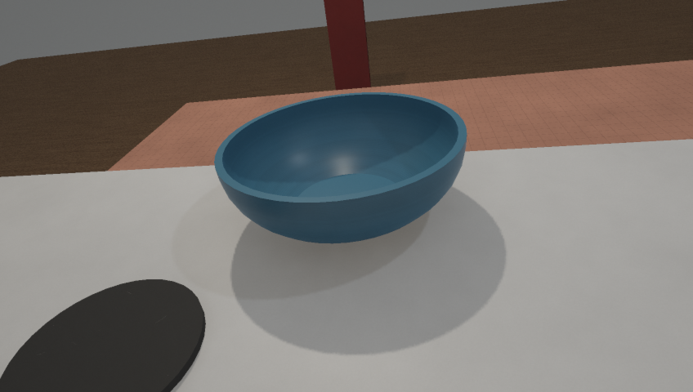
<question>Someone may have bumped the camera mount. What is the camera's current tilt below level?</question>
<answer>32°</answer>
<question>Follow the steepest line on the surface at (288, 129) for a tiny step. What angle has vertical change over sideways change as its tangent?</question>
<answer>73°</answer>
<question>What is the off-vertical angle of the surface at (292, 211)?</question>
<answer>3°</answer>
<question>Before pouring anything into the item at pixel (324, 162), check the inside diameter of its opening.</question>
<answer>0.13 metres</answer>
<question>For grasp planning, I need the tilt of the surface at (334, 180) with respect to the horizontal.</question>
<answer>2°</answer>
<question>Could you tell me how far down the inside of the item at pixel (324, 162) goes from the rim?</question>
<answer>0.05 metres</answer>
